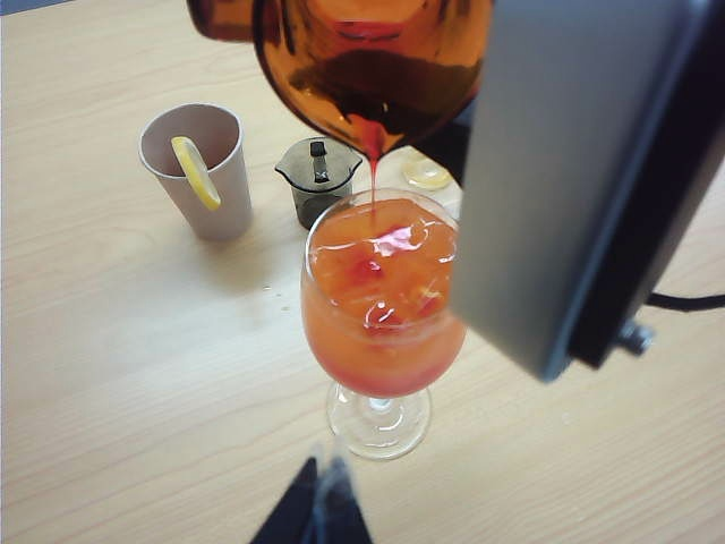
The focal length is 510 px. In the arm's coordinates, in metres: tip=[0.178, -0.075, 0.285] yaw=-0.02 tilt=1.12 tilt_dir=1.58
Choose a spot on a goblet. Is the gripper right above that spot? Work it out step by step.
Goblet: at (381, 339)
Going straight down, the gripper lands: below the picture
Offset right in the picture ≈ 0.008 m
Offset up in the picture ≈ 0.063 m
Picture right, in the arm's axes = (cos(yaw), sin(yaw)) = (cos(-0.02), sin(-0.02)) = (1.000, -0.020)
Picture up, in the arm's axes = (-sin(yaw), cos(yaw)) = (0.020, 1.000)
Move = offset right * picture right + offset up * picture up = 0.008 * (1.000, -0.020) + 0.063 * (0.020, 1.000) = (0.009, 0.063) m
Target = tip + move = (0.178, -0.075) + (0.009, 0.063) = (0.187, -0.012) m
Length of the move = sqrt(0.009^2 + 0.063^2) = 0.064 m
Lined up (within 0.02 m)? 0.064 >= 0.02, so no
